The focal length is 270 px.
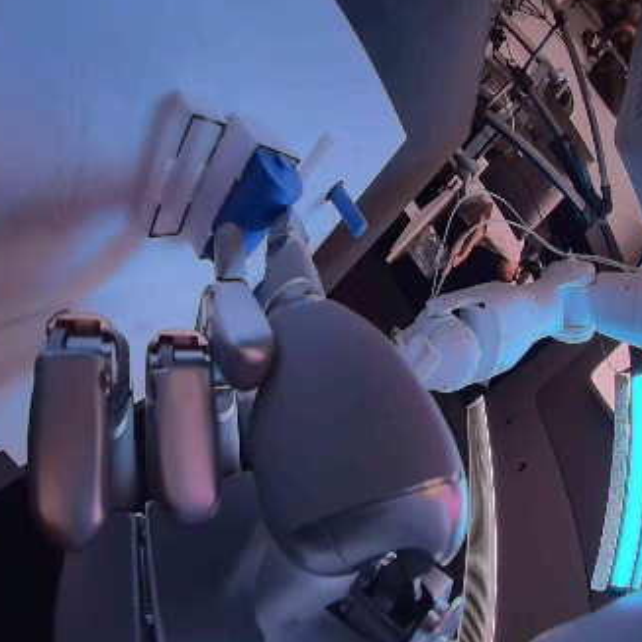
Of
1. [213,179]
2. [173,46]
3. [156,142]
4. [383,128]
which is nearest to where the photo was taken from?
[173,46]

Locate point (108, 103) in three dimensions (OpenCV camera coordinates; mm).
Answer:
(-69, -59, 58)

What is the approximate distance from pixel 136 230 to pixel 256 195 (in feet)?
0.210

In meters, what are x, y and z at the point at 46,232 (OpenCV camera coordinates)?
(-0.109, -0.029, 0.066)

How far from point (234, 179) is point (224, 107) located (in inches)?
1.11

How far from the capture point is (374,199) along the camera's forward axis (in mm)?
385

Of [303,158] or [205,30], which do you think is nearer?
[205,30]

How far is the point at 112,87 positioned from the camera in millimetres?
55

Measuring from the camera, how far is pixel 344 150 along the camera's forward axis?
0.667 ft

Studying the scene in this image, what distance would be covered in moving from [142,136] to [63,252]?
0.187 ft

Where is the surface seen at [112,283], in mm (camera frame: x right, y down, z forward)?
(-118, -17, 120)

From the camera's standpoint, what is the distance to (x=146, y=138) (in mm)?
79

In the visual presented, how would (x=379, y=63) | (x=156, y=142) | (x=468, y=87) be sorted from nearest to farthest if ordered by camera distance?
(x=156, y=142), (x=379, y=63), (x=468, y=87)

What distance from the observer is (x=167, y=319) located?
0.198m

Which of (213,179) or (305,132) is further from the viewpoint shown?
(305,132)

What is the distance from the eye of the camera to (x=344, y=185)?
10.14 inches

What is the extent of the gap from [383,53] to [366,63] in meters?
0.019

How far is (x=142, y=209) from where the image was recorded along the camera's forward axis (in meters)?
0.102

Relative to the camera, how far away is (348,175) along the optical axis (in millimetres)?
246

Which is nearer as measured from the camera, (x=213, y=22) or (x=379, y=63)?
(x=213, y=22)

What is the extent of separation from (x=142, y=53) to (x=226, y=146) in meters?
0.048

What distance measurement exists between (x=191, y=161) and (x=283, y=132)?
65 millimetres

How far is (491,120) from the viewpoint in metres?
0.473
